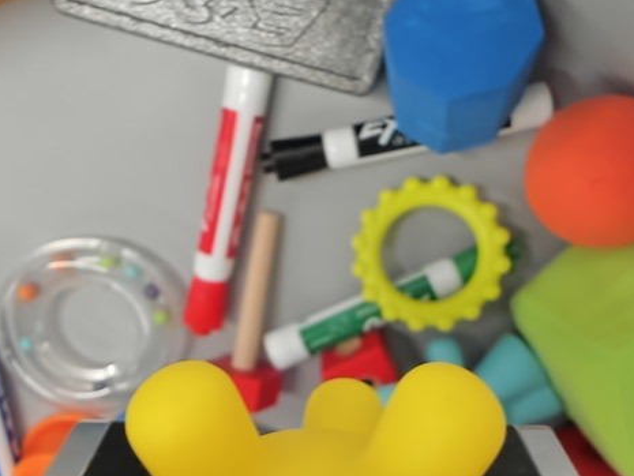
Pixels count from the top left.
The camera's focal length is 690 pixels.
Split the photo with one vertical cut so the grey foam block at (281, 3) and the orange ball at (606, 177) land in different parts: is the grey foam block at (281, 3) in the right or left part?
left

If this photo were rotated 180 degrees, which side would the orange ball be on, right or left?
left

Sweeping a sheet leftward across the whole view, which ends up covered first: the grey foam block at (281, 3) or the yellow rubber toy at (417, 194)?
the yellow rubber toy

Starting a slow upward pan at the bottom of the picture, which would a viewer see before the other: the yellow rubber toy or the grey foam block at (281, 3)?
the yellow rubber toy

